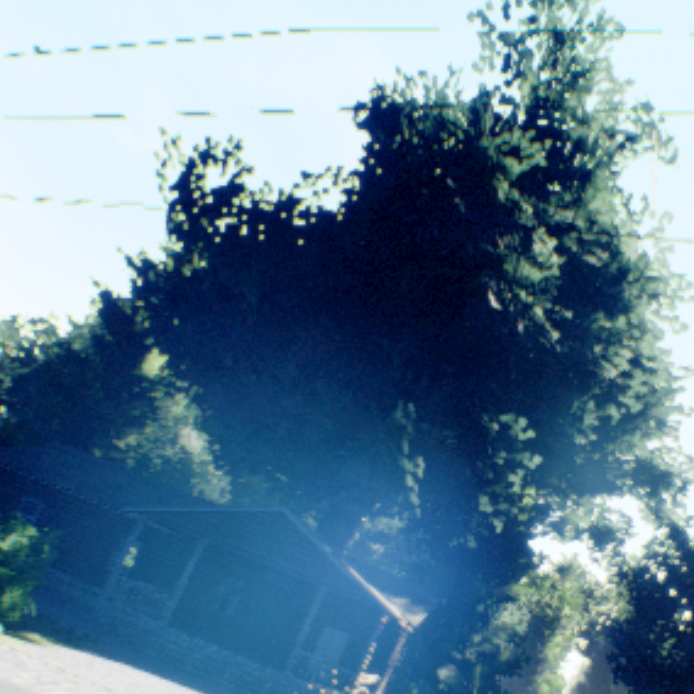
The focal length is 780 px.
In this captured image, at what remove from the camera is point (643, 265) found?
3988 cm

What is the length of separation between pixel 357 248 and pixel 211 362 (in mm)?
10822

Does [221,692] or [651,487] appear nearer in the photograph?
[221,692]

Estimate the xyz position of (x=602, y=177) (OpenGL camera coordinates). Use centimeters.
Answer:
(1122, 723, -3478)

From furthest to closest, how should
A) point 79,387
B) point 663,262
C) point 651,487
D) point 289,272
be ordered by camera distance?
point 79,387, point 651,487, point 663,262, point 289,272

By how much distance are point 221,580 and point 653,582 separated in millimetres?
33749

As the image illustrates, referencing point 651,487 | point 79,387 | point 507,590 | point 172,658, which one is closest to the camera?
point 172,658

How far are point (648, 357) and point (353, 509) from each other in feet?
62.5

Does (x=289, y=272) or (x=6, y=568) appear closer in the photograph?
(x=6, y=568)

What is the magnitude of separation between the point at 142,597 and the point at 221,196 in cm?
1693

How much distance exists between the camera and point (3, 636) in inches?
842

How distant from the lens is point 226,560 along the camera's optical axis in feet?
115

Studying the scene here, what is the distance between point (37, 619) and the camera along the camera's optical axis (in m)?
26.9

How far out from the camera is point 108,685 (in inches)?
775

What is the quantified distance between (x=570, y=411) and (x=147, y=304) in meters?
21.4

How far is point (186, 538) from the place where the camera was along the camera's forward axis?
3576 cm

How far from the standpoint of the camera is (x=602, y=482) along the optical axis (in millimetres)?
46279

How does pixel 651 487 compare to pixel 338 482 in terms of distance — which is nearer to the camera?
pixel 338 482

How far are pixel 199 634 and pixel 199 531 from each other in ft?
16.1

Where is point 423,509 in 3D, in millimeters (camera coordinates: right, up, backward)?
(3737, -7891, -37360)

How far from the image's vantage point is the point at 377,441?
31.4m

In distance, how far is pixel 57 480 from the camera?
1467 inches

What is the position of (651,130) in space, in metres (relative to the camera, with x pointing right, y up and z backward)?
(15.46, 10.71, -40.30)
